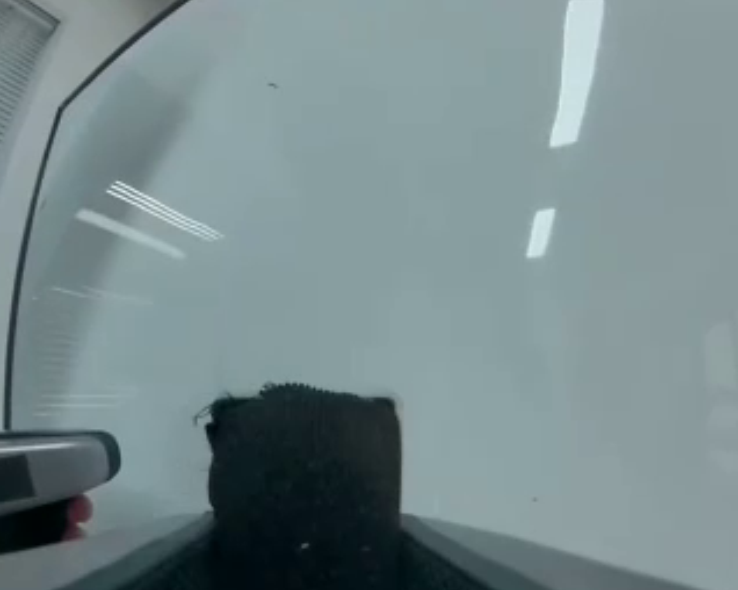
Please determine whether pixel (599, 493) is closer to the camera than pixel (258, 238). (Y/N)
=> Y.
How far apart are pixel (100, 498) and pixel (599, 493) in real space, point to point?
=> 33.0 centimetres.
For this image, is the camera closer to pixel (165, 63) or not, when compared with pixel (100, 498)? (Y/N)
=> N.
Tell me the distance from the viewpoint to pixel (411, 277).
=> 17.1 centimetres.
